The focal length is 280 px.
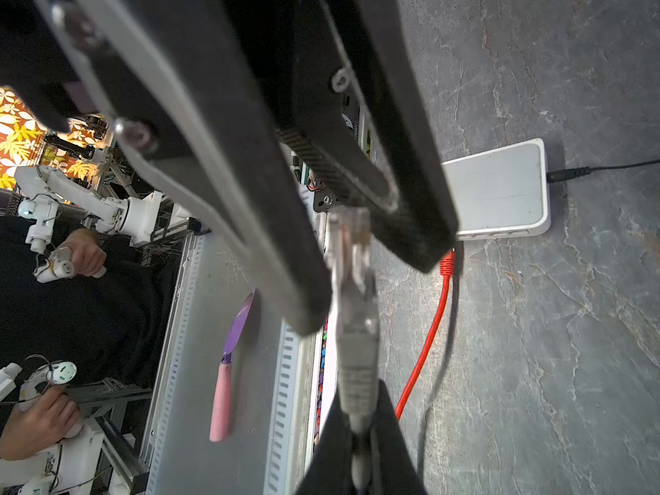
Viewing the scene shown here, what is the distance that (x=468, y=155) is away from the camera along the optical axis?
10.40 inches

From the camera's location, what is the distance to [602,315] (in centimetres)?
17.4

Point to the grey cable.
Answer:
(358, 372)

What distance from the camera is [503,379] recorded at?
0.683 feet

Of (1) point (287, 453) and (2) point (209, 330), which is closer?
(1) point (287, 453)

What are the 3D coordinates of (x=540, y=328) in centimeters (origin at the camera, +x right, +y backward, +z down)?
(16.0, -19.7, 5.8)

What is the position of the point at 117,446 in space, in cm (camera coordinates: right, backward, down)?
(-48.9, -71.8, 43.1)

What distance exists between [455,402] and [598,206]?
18.2 centimetres

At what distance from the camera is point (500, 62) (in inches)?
10.20

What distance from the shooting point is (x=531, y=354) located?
198 millimetres

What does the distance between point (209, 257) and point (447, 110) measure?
0.54m

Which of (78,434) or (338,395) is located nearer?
(338,395)

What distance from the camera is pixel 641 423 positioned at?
0.503 ft

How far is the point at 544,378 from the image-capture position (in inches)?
7.50

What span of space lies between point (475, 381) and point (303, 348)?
8.53 inches

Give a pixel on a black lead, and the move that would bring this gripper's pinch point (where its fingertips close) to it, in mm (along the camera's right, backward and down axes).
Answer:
(639, 166), offset (209, -77, -101)

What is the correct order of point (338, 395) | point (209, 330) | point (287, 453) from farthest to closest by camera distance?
1. point (209, 330)
2. point (287, 453)
3. point (338, 395)

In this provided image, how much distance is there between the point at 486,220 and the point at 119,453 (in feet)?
2.89

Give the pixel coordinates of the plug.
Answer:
(350,239)

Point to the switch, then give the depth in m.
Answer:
(502,193), 0.214 m

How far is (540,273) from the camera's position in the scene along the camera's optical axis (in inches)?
8.00
